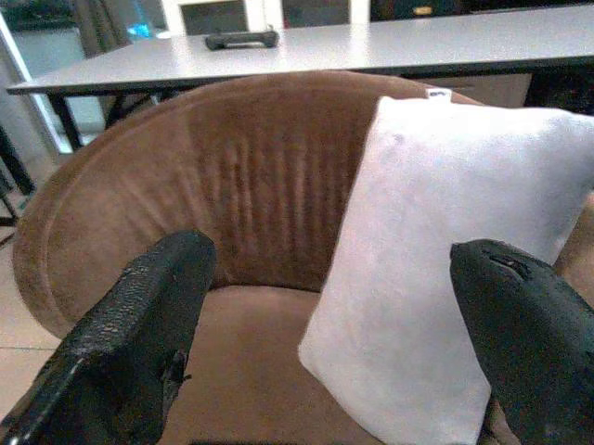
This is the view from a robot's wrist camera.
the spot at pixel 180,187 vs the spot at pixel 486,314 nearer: the spot at pixel 486,314
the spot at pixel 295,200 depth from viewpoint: 25.7 inches
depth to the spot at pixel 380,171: 17.3 inches
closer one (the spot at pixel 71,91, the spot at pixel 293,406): the spot at pixel 293,406
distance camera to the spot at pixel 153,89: 31.6 inches
